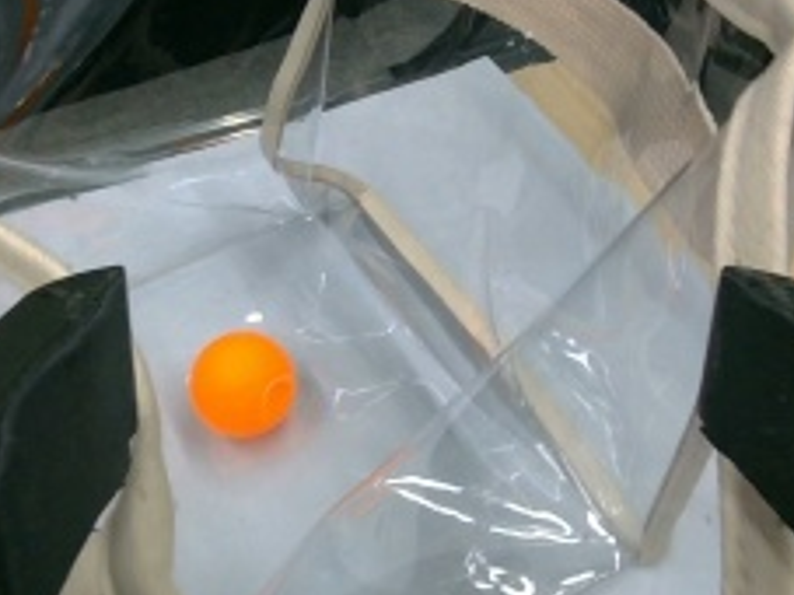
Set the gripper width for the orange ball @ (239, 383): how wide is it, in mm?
39 mm

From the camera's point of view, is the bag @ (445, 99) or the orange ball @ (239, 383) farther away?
the bag

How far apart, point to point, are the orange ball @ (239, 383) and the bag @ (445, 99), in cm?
22.0 cm

